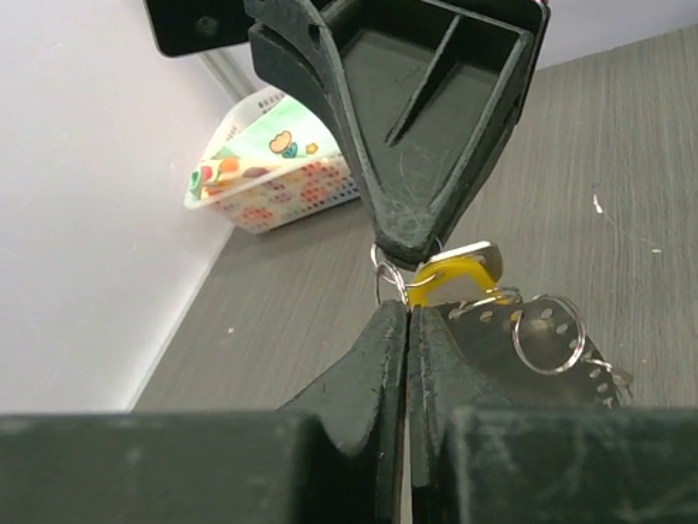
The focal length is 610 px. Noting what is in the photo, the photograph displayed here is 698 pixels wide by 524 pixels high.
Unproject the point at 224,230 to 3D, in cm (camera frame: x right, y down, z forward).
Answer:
(-18.6, -4.9, 95.4)

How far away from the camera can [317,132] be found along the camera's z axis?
771 millimetres

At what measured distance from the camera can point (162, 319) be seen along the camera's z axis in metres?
0.86

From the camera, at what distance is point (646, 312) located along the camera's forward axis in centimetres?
47.7

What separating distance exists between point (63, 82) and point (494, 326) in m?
0.79

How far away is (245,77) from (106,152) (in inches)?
11.20

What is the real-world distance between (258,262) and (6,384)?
0.32 metres

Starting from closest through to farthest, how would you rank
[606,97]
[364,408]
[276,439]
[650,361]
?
[276,439] → [364,408] → [650,361] → [606,97]

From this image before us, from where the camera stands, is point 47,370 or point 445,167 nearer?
point 445,167

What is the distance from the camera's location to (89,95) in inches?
32.73

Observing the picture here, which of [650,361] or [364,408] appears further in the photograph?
[650,361]

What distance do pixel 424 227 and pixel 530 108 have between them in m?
0.66

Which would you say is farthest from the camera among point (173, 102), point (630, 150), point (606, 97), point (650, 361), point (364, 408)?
point (173, 102)

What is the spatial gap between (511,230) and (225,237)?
47.6cm

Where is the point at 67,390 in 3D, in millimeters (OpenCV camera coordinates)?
(-327, 150, 759)

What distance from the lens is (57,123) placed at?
31.20 inches

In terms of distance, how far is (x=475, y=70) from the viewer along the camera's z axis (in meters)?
0.19

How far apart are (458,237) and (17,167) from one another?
515 mm

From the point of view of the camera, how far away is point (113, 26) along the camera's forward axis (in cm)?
87.4

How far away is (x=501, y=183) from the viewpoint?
2.245 ft

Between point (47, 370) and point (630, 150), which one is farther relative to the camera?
point (47, 370)

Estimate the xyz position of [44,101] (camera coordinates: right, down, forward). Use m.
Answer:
(-0.370, -0.197, 0.783)

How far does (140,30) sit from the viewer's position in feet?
2.98
